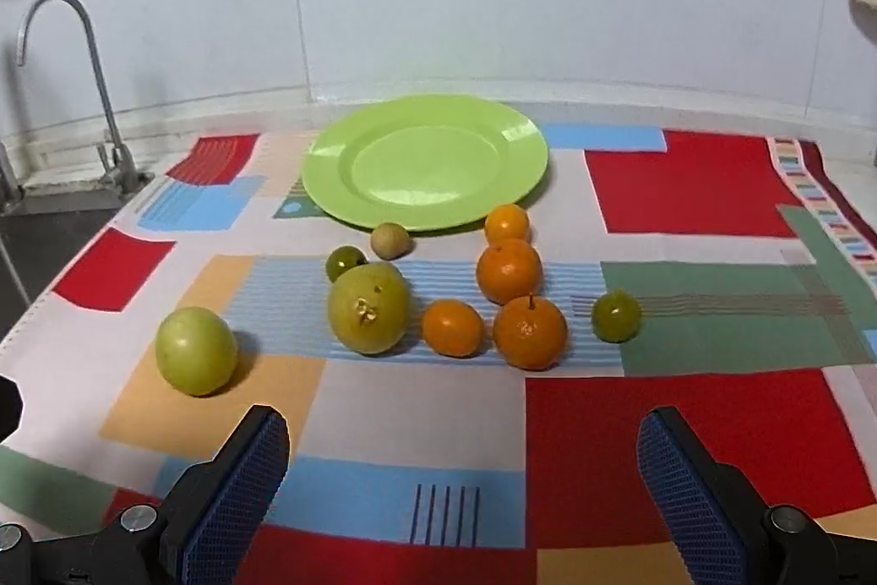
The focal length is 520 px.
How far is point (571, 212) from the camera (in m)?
0.423
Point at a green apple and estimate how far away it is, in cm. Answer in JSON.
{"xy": [196, 352], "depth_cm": 25.3}
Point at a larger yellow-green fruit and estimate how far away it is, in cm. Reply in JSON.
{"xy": [369, 307], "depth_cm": 27.2}
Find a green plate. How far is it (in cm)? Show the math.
Pixel: (424, 161)
Opposite edges: (302, 164), (549, 164)
Size in pixels = 549 - 302 = 247 px
True size: about 22.8 cm
Depth = focal length * true size / size in pixels = 520 * 22.8 / 247 = 48.0 cm
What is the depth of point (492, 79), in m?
0.540
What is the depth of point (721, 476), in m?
0.081
